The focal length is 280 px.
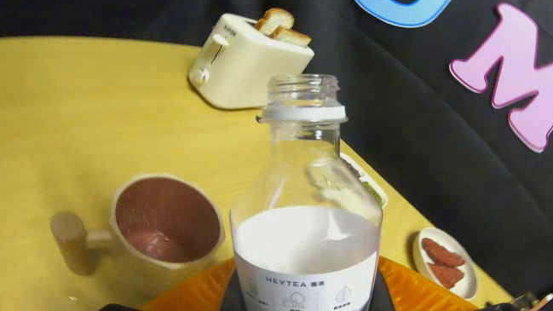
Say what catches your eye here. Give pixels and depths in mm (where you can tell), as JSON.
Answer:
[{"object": "yellow table", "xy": [43, 116]}, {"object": "small white dish", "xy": [446, 264], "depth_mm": 418}, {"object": "cream cup", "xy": [155, 239]}, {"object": "orange ribbed coaster", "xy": [204, 292], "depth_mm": 107}, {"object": "cream toaster", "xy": [245, 61], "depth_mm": 449}, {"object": "clear uncapped bottle", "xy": [305, 236]}]

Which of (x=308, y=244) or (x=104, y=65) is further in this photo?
(x=104, y=65)

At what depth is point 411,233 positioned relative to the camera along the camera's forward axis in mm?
473

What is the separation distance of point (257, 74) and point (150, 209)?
1.209 ft

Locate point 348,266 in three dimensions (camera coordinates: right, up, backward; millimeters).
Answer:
(24, -46, -91)

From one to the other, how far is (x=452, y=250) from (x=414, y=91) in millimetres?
452

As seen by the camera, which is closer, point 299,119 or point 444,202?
point 299,119

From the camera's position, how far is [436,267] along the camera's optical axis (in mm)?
399

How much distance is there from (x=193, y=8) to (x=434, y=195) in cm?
114.6

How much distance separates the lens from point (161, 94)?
1.556 ft

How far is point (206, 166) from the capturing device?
369mm

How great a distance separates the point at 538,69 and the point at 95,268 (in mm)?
896

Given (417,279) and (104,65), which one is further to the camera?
(104,65)

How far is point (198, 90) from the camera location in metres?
0.503

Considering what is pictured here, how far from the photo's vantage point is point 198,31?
998 mm

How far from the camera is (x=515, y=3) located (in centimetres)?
40.0

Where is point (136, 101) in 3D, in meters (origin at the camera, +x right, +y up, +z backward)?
(-0.240, 0.100, -0.426)

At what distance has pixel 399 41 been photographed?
62.1cm
